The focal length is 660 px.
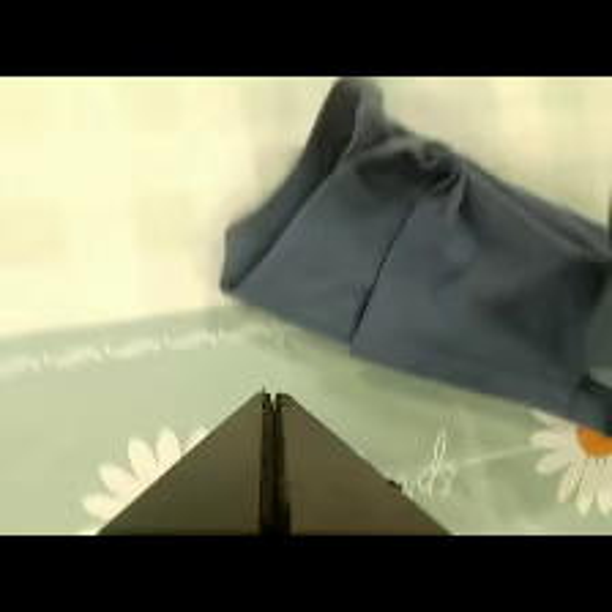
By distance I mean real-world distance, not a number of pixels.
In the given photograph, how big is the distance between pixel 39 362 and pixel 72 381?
2.1 cm

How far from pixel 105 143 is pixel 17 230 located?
75 millimetres

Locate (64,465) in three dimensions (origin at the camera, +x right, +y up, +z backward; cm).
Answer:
(-12.7, -8.6, -37.7)

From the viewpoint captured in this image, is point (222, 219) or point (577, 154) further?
point (577, 154)

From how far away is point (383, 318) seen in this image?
42.7 cm

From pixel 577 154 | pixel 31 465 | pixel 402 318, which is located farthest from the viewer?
pixel 577 154

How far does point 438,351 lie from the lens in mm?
438

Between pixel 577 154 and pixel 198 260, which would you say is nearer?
pixel 198 260

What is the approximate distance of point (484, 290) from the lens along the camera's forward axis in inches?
17.50

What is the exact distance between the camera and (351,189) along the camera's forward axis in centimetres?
42.4

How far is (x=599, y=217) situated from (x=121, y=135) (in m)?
0.359

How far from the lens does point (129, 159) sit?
40.4 centimetres

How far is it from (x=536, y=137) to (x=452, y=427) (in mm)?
227

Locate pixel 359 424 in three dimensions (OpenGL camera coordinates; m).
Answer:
(0.049, -0.072, -0.434)

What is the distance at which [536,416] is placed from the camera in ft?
1.560

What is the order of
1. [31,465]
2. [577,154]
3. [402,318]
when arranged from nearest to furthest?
[31,465], [402,318], [577,154]

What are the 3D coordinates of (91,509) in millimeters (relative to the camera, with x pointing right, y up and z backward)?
(-112, -112, -379)

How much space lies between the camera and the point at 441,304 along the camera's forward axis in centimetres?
43.6

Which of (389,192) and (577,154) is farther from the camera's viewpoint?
(577,154)

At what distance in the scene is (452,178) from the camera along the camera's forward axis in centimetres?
44.0

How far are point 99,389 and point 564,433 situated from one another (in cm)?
33.1

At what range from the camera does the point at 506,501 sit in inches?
18.20
